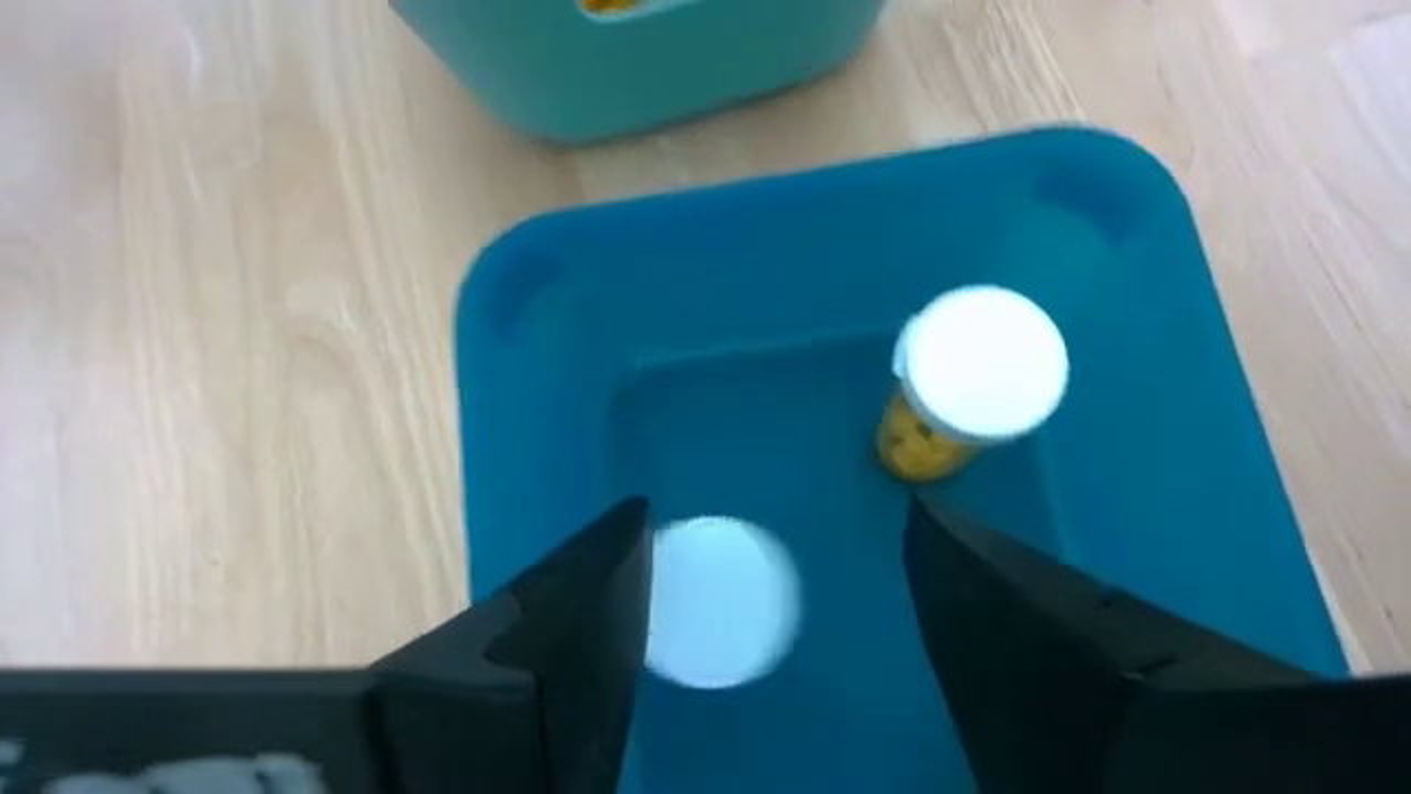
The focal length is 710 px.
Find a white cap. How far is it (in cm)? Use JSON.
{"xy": [982, 351], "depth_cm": 11.7}
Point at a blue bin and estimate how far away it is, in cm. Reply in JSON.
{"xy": [677, 320], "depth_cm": 16.7}
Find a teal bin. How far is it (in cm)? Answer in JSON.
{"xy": [580, 76], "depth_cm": 17.0}
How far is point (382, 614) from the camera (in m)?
0.18
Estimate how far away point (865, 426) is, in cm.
17.9
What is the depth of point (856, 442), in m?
0.18
